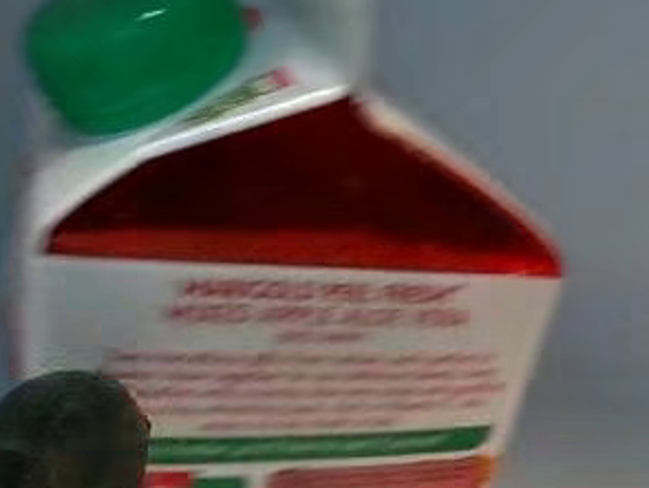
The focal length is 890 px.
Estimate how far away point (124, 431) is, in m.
0.100
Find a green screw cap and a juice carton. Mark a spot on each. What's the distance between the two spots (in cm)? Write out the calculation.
Green screw cap: pixel (135, 29), depth ≈ 10.5 cm
Juice carton: pixel (285, 345), depth ≈ 10.9 cm
Offset across the image ≈ 4.1 cm
Depth offset = 10.9 − 10.5 = 0.4 cm
Distance = √(offset across the image² + depth offset²) = √(4.1² + 0.4²) = 4.1 cm
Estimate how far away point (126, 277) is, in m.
0.099
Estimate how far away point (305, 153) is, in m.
0.102
